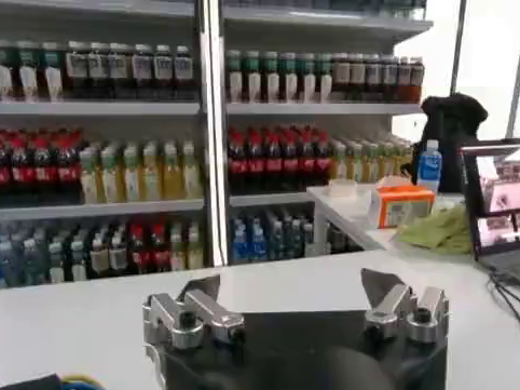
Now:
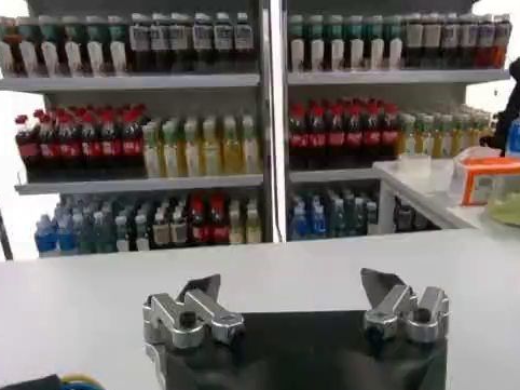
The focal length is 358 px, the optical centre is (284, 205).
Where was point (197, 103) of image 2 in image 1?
[137, 129]
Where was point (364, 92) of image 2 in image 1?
[298, 122]
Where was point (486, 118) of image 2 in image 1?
[407, 146]
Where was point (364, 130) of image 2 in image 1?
[299, 156]
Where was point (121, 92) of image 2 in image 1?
[56, 117]
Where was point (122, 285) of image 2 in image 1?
[56, 316]
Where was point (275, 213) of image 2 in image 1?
[216, 236]
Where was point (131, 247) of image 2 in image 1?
[66, 275]
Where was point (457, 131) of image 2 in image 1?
[383, 158]
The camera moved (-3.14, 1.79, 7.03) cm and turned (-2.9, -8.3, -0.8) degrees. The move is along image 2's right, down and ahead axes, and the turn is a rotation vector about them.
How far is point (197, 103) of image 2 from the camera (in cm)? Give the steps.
Match in image 1: (137, 129)
Lens distortion: small
With the camera's turn undone = (137, 129) rotated by (2.9, 8.3, 0.8) degrees = (194, 112)
Parallax in y = 112 - 103 = 9 px, too small to triangulate
Depth: about 159.3 cm
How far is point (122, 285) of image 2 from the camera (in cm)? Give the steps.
Match in image 1: (56, 316)
Lens distortion: small
With the camera's turn undone = (56, 316) rotated by (2.9, 8.3, 0.8) degrees = (124, 286)
Parallax in x = 124 - 122 = 2 px, too small to triangulate
Depth: about 50.2 cm
